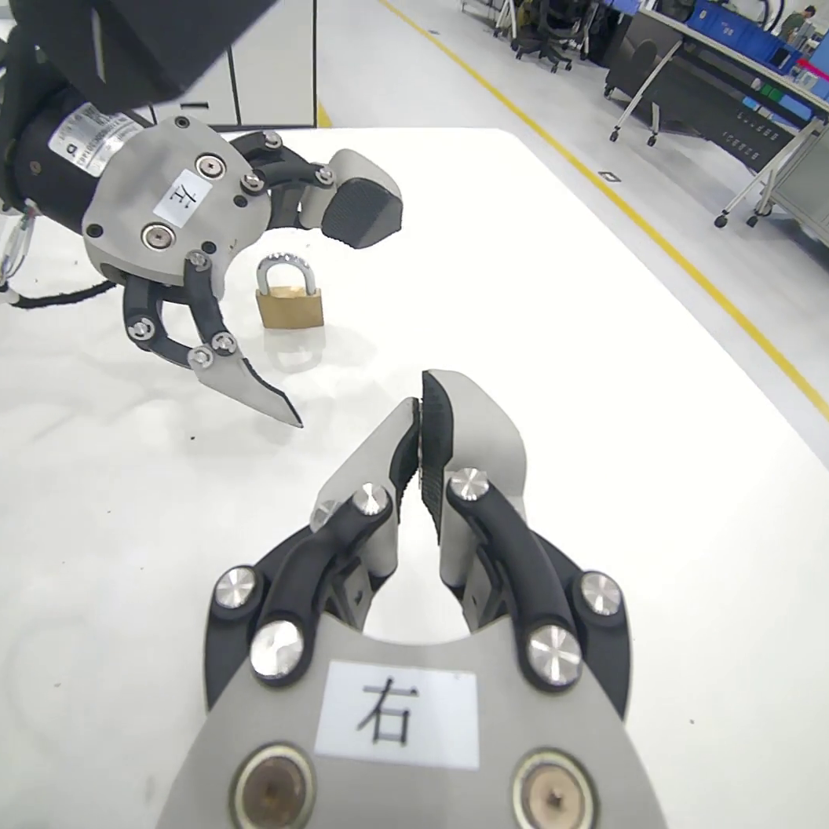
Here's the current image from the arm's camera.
A gripper closing on the brass padlock needs an opening of about 45 mm.
